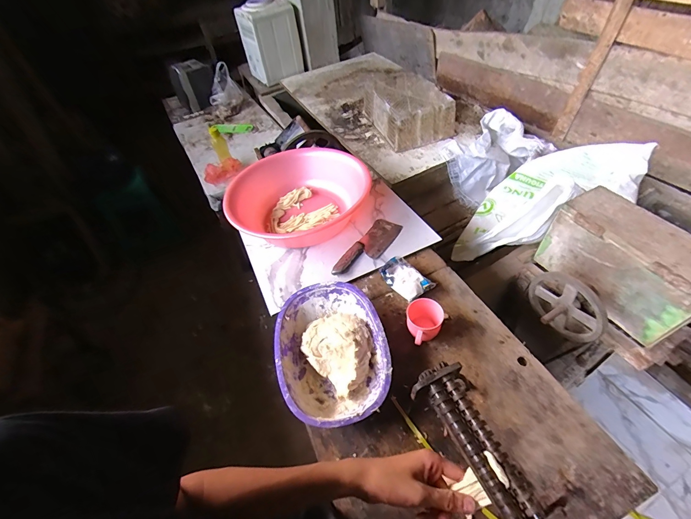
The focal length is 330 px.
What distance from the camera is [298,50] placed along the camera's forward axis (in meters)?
2.391

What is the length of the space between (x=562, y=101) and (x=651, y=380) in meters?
1.245

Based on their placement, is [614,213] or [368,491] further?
[614,213]

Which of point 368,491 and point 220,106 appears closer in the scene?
point 368,491

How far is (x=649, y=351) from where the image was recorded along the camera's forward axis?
2.689ft

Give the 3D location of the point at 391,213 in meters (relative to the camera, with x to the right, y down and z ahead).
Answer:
(0.142, -0.142, 1.007)

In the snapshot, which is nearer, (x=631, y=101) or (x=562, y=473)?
(x=562, y=473)

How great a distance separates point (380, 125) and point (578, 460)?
5.322 ft

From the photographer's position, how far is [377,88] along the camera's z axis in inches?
75.56

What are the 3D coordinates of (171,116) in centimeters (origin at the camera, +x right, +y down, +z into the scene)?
(-122.2, -100.6, 230.1)

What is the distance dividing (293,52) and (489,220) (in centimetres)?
200.3

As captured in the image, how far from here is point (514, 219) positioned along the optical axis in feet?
3.608

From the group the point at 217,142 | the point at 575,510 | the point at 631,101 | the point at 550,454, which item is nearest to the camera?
the point at 575,510

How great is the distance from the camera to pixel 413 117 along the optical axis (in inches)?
61.71

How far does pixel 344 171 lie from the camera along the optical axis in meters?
1.058

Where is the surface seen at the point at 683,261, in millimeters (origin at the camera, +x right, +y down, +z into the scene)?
(732, 4, 709)

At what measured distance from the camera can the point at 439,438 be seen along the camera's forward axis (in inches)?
23.28

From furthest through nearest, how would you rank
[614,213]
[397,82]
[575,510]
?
[397,82] > [614,213] > [575,510]

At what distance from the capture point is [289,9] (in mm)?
2313

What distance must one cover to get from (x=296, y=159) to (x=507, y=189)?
86.9 cm

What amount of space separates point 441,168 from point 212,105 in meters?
1.573

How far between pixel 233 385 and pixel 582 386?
1561mm

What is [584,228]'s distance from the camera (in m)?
0.845
